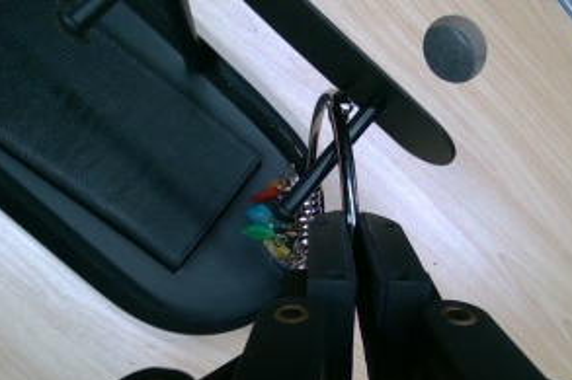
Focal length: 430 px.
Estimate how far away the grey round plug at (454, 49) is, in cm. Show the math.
Physical span ≈ 4.6 cm
Endpoints: (424, 49), (487, 49)
Span in the image = 487 - 424 = 63 px
Depth = focal length · physical span / span in the image = 430 · 4.6 / 63 = 31.4 cm
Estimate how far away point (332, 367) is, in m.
0.084
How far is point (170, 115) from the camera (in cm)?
27.3
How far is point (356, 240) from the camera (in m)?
0.114
